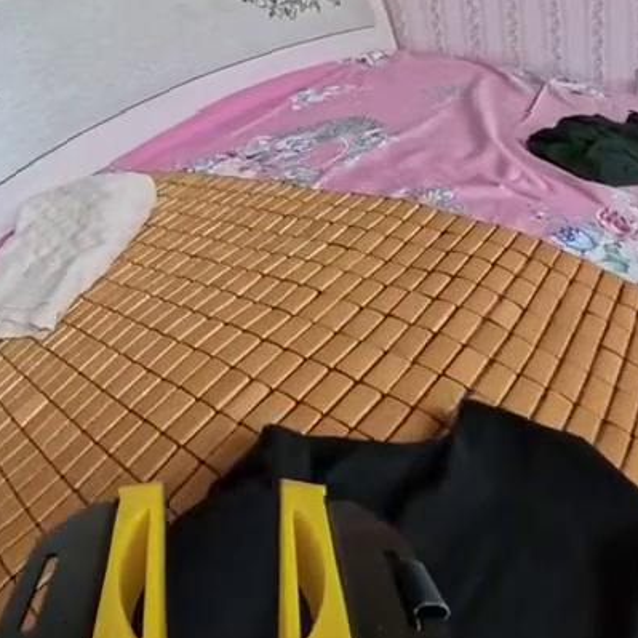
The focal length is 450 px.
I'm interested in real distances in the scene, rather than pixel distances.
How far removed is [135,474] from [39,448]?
0.393ft

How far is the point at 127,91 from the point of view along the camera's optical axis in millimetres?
920

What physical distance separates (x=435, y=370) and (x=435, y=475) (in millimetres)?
107

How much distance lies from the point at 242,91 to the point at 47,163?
531 millimetres

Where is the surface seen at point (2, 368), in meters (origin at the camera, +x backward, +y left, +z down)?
(-0.450, 0.372, 0.035)

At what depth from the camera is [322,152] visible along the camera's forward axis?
79.8 centimetres

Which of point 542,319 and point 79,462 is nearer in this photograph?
point 79,462

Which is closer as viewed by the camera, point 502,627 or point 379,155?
point 502,627

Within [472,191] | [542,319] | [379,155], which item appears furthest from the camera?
[379,155]

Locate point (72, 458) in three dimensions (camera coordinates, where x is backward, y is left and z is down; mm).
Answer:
(-321, 204, 106)

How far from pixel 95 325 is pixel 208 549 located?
34.4 centimetres

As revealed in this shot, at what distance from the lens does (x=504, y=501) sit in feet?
0.80

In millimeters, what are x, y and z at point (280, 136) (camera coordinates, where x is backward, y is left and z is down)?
(-909, 63, -371)

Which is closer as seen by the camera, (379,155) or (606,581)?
(606,581)

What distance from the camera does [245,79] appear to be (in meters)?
1.14

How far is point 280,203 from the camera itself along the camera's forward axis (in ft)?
2.09

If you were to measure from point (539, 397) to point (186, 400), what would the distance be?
0.28 metres

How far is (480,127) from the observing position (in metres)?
0.81

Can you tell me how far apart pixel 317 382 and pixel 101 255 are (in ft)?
1.23

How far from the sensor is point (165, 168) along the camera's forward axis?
880 mm

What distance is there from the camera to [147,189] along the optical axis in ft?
2.16

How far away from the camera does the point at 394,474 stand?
257 millimetres

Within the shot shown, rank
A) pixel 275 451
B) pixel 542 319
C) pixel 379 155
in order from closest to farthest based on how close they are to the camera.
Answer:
pixel 275 451
pixel 542 319
pixel 379 155
